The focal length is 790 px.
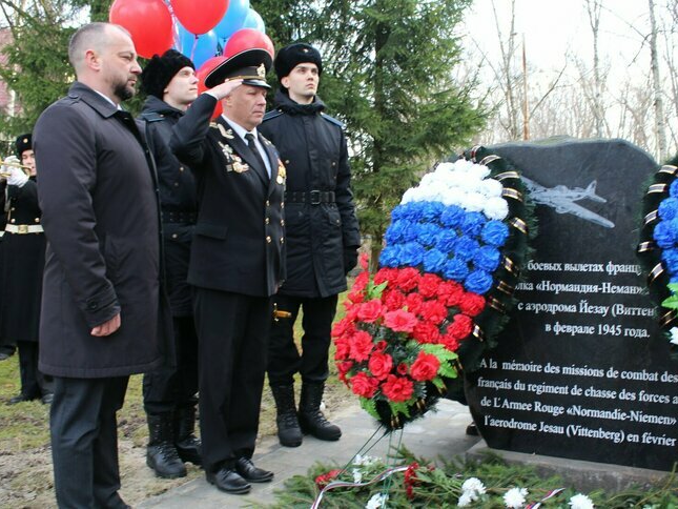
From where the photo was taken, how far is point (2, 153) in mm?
14700

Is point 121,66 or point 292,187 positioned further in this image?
point 292,187

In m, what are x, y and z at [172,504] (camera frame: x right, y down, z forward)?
(-0.77, 1.15, 3.66)

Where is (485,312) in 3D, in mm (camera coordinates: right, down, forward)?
(708, 283, 3798)

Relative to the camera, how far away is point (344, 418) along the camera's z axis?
5353 millimetres

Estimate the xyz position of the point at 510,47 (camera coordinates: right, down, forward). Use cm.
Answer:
(463, -558, 2114)

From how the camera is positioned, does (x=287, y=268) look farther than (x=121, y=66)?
Yes

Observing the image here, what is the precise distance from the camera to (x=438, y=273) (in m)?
3.84

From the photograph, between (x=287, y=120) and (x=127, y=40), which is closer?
(x=127, y=40)

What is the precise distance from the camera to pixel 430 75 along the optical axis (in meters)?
14.7

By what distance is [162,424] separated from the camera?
13.6 feet

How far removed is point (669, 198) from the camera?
11.7 ft

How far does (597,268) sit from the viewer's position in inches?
154

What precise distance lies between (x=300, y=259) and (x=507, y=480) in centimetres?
173

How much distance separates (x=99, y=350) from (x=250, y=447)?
1.21 m

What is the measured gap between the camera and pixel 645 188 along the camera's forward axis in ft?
12.1

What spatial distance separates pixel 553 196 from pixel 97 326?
234 cm

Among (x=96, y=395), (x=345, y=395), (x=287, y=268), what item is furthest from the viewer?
(x=345, y=395)

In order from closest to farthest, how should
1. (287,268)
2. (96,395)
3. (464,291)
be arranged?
(96,395), (464,291), (287,268)

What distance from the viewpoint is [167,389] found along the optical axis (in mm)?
4125

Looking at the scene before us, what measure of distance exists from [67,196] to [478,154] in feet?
7.01

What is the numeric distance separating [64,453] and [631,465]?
2602mm

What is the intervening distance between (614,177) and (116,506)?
2809 mm
